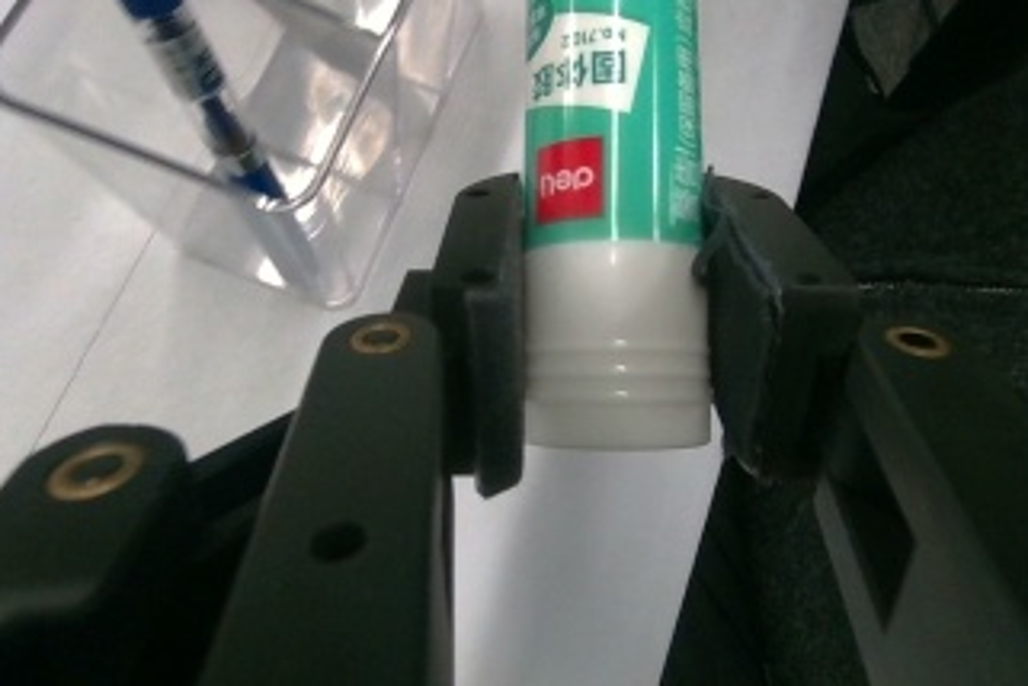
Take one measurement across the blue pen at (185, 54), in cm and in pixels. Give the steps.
True span ≈ 1.1 cm
Edges: (160, 68), (208, 43)
Span in the image = √((208 − 160)² + (68 − 43)²) = 54 px
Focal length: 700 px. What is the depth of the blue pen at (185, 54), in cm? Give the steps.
Depth = focal length × true span / span in the image = 700 × 1.1 / 54 = 14.3 cm
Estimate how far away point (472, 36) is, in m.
0.251
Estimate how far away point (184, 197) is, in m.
0.138
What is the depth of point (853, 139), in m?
0.325
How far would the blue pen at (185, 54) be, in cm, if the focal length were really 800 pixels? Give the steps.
Depth = focal length × true span / span in the image = 800 × 1.1 / 54 = 16.3 cm
